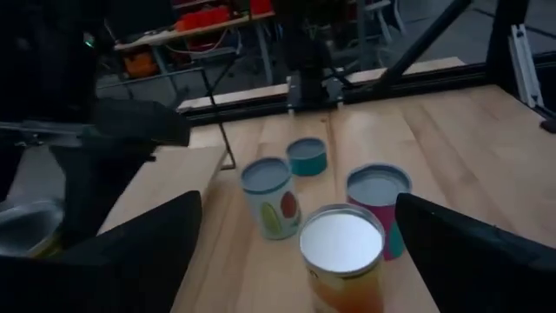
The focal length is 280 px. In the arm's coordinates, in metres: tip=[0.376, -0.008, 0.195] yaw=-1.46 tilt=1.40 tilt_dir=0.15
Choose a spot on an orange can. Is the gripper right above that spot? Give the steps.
Orange can: pixel (342, 231)
Where the gripper would land: below the picture
Error right in the picture ≈ 0.022 m
Error up in the picture ≈ 0.080 m
Picture right, in the arm's axes = (cos(yaw), sin(yaw)) = (cos(-1.46), sin(-1.46)) = (0.111, -0.994)
Picture up, in the arm's axes = (-sin(yaw), cos(yaw)) = (0.994, 0.111)
Move = error right × picture right + error up × picture up = 0.022 × (0.111, -0.994) + 0.080 × (0.994, 0.111) = (0.082, -0.013) m
Goal = tip + move = (0.376, -0.008) + (0.082, -0.013) = (0.458, -0.021) m
Length of the move = √(0.082² + (-0.013)²) = 0.083 m
Lined up (within 0.02 m)? 0.083 ≥ 0.02, so no
